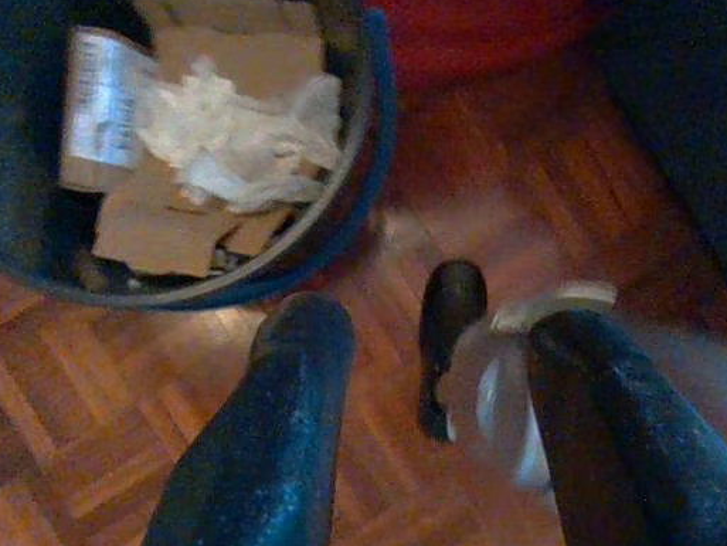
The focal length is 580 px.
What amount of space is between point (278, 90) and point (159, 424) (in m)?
0.388

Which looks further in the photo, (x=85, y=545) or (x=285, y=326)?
(x=85, y=545)

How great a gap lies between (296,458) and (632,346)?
5.1cm

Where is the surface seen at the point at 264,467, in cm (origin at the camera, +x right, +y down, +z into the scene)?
(-1.0, 2.0, 5.8)

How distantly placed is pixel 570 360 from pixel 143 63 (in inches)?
19.67

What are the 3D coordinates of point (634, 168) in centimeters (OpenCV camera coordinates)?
(30.7, -11.9, 63.2)

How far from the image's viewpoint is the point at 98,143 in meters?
0.480

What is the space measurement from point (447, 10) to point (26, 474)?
648 mm

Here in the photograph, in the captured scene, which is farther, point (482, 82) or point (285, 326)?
point (482, 82)

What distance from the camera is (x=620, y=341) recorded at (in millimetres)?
81

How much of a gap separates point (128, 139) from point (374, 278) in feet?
0.917

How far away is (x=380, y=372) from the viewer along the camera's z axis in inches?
24.79

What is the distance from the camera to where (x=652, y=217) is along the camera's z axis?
2.060 ft

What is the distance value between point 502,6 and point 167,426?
549mm

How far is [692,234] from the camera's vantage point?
625mm

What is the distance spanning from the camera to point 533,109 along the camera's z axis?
0.637m

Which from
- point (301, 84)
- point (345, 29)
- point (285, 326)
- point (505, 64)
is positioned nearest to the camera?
point (285, 326)

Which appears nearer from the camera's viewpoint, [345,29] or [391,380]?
[345,29]

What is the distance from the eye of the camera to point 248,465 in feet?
0.191

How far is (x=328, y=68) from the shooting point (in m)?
0.476

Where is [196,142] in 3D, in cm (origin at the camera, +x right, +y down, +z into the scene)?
(-14.0, -10.9, 49.1)

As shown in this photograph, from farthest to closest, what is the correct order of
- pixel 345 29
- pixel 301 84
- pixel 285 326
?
1. pixel 301 84
2. pixel 345 29
3. pixel 285 326

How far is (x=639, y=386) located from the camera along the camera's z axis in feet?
0.226
